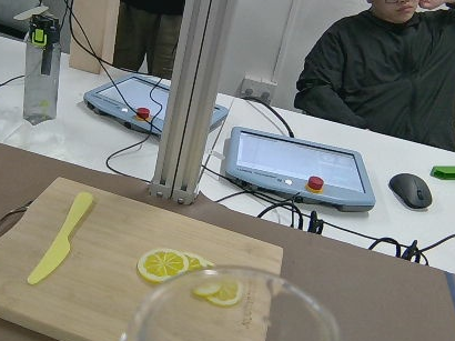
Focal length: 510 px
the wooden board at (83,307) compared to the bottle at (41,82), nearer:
the wooden board
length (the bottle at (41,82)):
22.3 centimeters
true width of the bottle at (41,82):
6.7 centimeters
